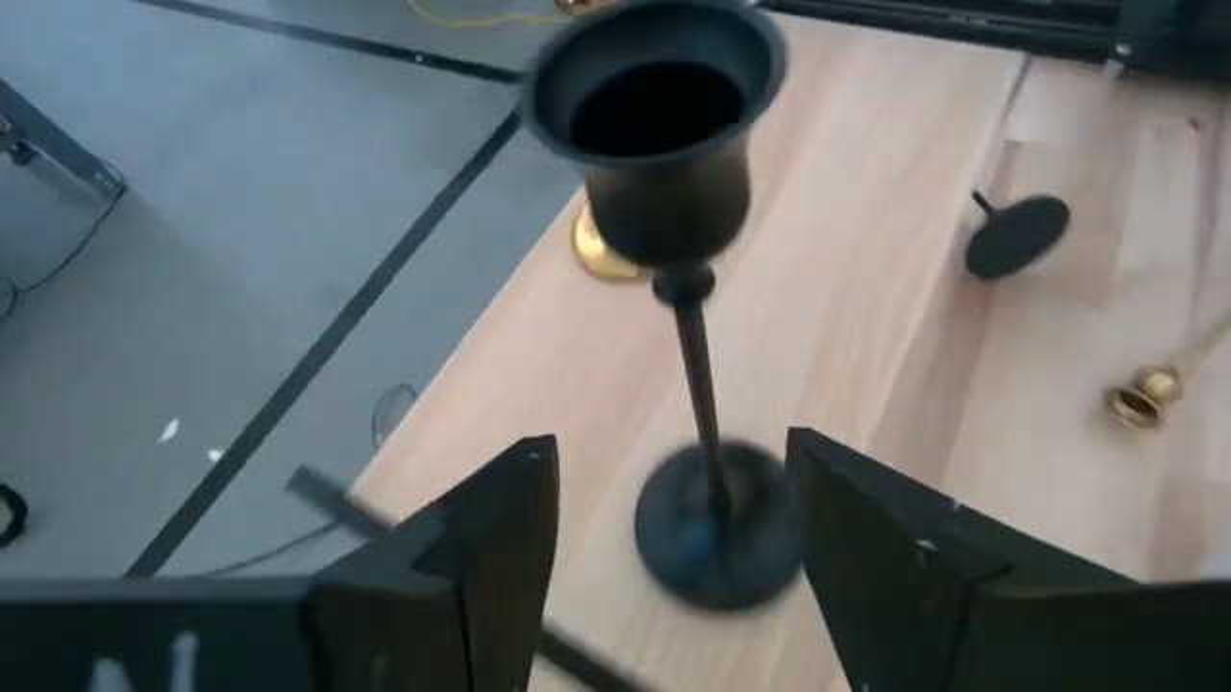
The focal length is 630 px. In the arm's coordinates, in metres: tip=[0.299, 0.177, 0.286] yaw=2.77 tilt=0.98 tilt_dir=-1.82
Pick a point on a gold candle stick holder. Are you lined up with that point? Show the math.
Gold candle stick holder: pixel (1139, 402)
Where the gripper would land if lowered straight down: (722, 634)
Gap right in the image ≈ 0.256 m
Gap up in the image ≈ 0.144 m
Image right, in the arm's axes = (cos(yaw), sin(yaw)) = (cos(2.77), sin(2.77)) = (-0.932, 0.363)
Image up, in the arm's axes = (-sin(yaw), cos(yaw)) = (-0.363, -0.932)
Move = gap right × image right + gap up × image up = 0.256 × (-0.932, 0.363) + 0.144 × (-0.363, -0.932) = (-0.291, -0.041) m
Target = tip + move = (0.299, 0.177) + (-0.291, -0.041) = (0.008, 0.136) m
Distance to move = √((-0.291)² + (-0.041)²) = 0.294 m
Lined up (within 0.02 m)? 0.294 ≥ 0.02, so no
